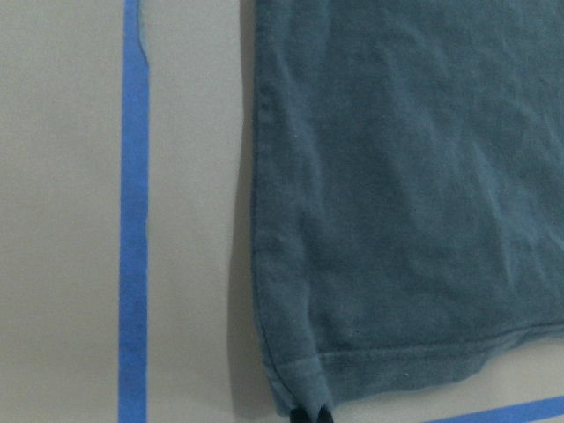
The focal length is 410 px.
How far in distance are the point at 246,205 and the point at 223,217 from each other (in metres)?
0.011

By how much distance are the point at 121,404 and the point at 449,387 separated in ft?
0.480

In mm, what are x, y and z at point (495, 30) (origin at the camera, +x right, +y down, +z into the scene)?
(111, -96, 212)

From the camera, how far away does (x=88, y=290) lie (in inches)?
5.84

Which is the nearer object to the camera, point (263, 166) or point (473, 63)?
point (263, 166)

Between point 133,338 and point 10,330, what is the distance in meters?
0.041

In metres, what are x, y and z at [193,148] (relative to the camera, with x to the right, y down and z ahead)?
(-0.035, -0.026, 0.163)

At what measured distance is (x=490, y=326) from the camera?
0.183m

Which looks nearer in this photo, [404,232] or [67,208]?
[67,208]

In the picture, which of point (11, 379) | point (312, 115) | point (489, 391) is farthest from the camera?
point (489, 391)

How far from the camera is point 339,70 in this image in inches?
7.18

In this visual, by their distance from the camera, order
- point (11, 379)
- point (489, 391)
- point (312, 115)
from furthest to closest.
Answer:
point (489, 391) > point (312, 115) > point (11, 379)

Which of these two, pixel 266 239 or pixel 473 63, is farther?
pixel 473 63

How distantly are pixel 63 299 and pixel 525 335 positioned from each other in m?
0.203

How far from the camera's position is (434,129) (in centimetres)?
19.5

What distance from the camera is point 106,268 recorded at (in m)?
0.151

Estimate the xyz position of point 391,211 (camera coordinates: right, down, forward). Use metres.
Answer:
(0.049, -0.001, 0.183)

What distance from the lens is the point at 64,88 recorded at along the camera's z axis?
0.150 meters

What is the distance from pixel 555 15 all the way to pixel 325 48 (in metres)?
0.146

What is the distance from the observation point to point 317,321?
16.6cm

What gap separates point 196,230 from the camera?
0.162m

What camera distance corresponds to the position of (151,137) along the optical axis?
0.520 ft

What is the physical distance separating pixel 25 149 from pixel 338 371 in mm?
144
